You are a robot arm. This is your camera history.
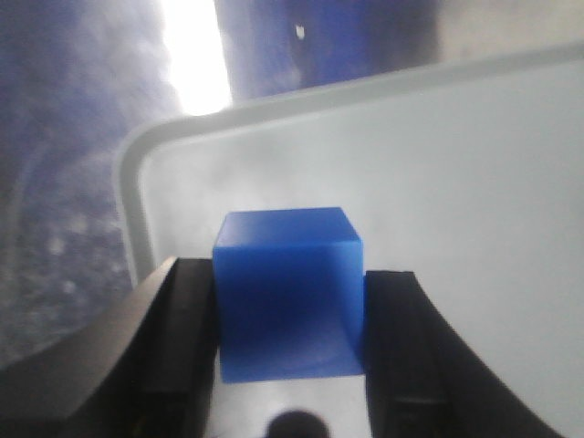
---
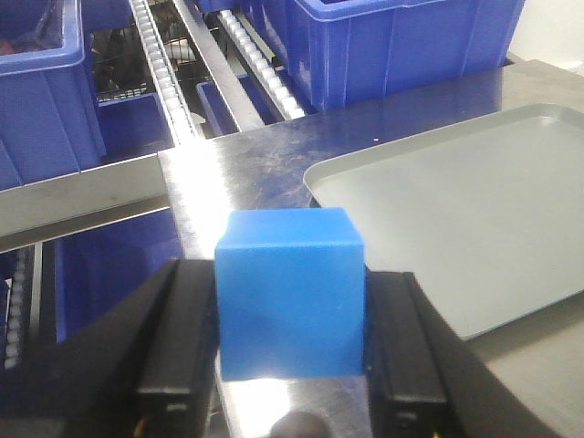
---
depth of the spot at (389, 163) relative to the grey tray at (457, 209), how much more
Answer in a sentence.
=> The spot at (389, 163) is more remote from the camera than the grey tray at (457, 209) by 6.4 cm.
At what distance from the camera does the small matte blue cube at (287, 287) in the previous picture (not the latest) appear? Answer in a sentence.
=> The camera sees the small matte blue cube at (287, 287) in the previous picture (not the latest) at a depth of 10.2 cm.
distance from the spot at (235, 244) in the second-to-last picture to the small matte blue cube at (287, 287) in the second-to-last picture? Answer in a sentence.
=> A string stretched from the spot at (235, 244) in the second-to-last picture to the small matte blue cube at (287, 287) in the second-to-last picture would measure 1.5 cm.
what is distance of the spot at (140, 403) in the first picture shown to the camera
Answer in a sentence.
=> The spot at (140, 403) in the first picture shown appears at a camera distance of 7.8 cm.
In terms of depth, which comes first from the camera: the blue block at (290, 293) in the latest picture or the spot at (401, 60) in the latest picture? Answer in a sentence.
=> In the depth comparison of the blue block at (290, 293) in the latest picture and the spot at (401, 60) in the latest picture, the closer one is the blue block at (290, 293) in the latest picture.
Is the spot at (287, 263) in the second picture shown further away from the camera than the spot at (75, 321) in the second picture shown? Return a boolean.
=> False
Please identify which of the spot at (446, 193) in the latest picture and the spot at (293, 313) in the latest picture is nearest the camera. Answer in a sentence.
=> In the comparison between the spot at (446, 193) in the latest picture and the spot at (293, 313) in the latest picture, the closer to the camera is the spot at (293, 313) in the latest picture.
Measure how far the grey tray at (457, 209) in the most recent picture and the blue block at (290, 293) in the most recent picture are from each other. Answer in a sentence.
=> The distance from the grey tray at (457, 209) in the most recent picture to the blue block at (290, 293) in the most recent picture is 35.7 cm.
